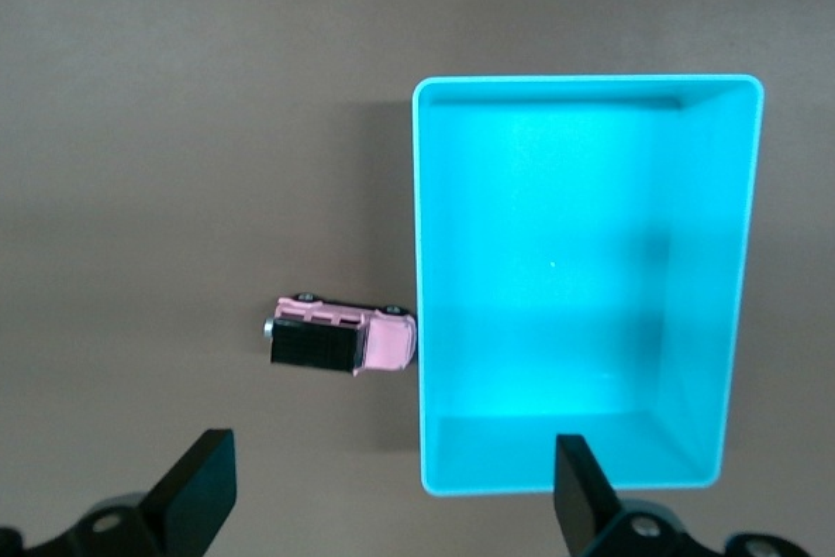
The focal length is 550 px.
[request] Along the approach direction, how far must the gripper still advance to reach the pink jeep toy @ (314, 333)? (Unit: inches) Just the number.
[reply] 11.5
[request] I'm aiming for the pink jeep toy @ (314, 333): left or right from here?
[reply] left
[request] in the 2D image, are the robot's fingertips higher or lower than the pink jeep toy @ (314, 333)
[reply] lower
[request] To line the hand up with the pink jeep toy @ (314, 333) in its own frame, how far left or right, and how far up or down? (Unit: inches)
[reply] left: 3.5; down: 1.9
